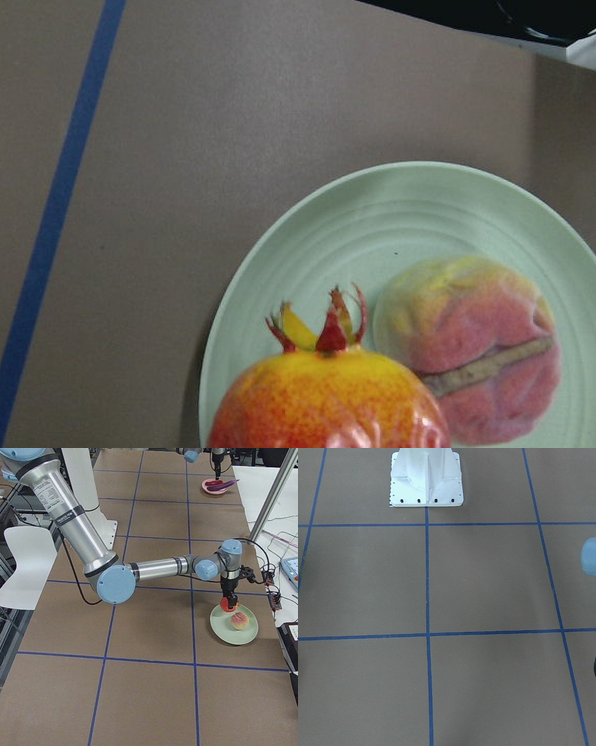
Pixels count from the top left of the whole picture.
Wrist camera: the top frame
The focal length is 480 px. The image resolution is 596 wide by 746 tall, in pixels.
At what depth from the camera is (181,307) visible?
0.232 m

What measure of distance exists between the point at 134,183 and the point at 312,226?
0.303 feet

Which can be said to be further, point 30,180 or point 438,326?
point 30,180

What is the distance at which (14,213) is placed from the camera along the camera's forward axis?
0.221 meters

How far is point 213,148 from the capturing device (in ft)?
0.814

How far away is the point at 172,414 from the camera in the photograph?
0.736 feet

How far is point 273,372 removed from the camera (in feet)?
0.486

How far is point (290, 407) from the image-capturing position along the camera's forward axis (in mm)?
135

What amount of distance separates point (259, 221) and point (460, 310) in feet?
0.350

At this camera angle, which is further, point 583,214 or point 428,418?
point 583,214

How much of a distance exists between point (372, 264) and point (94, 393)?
0.150 metres

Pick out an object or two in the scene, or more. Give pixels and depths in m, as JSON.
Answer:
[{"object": "pomegranate", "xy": [332, 409], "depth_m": 0.133}, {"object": "mint green plate", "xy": [388, 214], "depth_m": 0.255}, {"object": "peach", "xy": [471, 347], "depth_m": 0.195}]

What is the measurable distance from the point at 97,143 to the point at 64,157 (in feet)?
0.055

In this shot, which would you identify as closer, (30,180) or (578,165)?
(30,180)

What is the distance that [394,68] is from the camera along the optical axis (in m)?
0.282

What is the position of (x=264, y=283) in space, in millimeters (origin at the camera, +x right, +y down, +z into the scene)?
(-16, 28, 226)

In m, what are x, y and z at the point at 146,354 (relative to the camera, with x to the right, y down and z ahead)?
(-0.072, 0.062, 0.226)

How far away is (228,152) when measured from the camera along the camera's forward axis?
0.250 m
